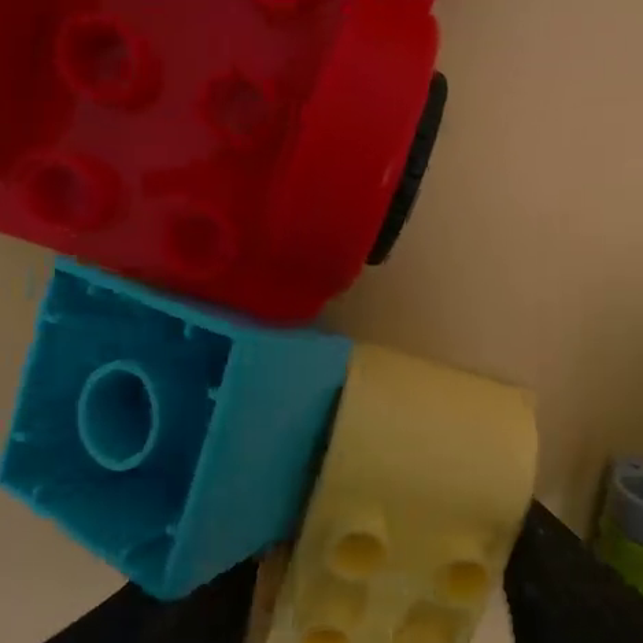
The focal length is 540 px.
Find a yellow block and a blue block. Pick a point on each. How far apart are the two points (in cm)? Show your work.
Yellow block: pixel (431, 429), depth ≈ 7.1 cm
Blue block: pixel (273, 418), depth ≈ 6.0 cm
Difference across the image ≈ 1.9 cm
Depth difference = 7.1 - 6.0 = 1.1 cm
Straight-line distance = sqrt(difference across the image^2 + depth difference^2) = sqrt(1.9^2 + 1.1^2) = 2.2 cm
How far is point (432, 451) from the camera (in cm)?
7.0
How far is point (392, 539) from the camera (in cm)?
7.1
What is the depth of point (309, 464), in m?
0.072
